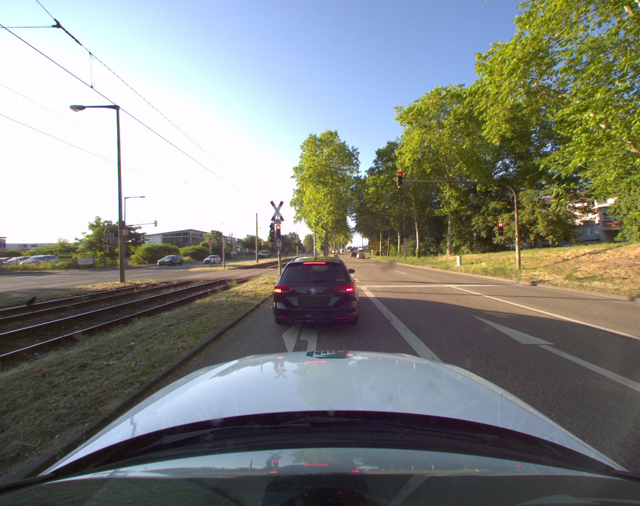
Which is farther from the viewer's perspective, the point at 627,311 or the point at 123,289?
the point at 123,289

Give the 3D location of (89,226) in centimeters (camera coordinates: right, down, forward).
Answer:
(-3335, -381, 3851)

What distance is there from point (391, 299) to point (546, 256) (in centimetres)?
1411

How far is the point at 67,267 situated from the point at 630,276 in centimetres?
4883

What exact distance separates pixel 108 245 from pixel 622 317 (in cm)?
4526

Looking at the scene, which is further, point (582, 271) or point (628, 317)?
point (582, 271)

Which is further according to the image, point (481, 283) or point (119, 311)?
point (481, 283)

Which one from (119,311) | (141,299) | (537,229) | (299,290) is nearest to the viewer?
(299,290)

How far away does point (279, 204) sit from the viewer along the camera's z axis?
15741 millimetres

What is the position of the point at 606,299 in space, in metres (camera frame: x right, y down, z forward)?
(8.72, 1.39, 7.82)

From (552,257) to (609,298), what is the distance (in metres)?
9.21

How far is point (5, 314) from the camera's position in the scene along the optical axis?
801cm

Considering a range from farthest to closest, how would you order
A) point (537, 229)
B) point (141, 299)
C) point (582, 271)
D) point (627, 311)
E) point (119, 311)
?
1. point (537, 229)
2. point (582, 271)
3. point (141, 299)
4. point (119, 311)
5. point (627, 311)

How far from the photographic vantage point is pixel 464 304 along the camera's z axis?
24.5 feet

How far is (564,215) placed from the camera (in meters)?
24.1

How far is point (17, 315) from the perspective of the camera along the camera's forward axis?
7987 mm

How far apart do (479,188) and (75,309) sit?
39.9 metres

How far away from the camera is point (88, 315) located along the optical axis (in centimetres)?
708

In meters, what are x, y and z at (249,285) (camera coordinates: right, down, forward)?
(-3.04, 1.40, 11.37)

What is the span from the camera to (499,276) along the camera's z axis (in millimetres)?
14084

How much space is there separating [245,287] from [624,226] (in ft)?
83.0

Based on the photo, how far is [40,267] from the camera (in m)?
31.4

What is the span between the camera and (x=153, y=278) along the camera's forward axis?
18.6 m
